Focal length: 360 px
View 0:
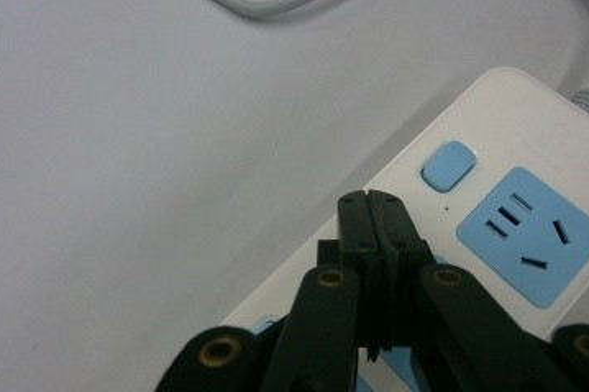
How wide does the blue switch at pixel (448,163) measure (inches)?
Approx. 0.5 inches.
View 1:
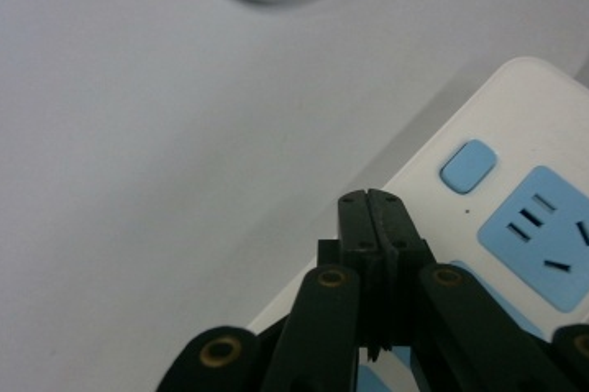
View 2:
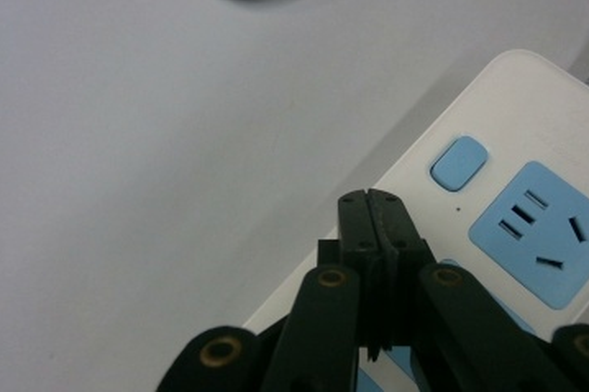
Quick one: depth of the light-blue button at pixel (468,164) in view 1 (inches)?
Approx. 4.6 inches.
